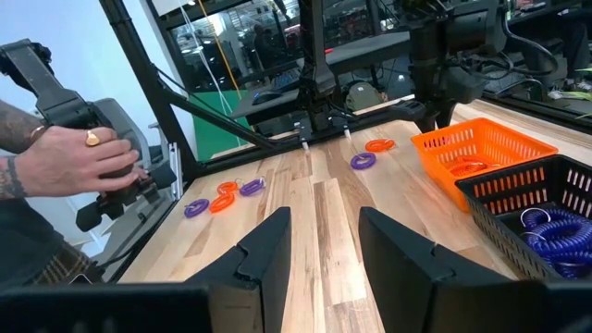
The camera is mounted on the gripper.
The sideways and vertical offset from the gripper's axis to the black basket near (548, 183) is 25.0 centimetres right and 7.0 centimetres down.
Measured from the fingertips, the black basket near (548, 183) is 32.3 centimetres away.
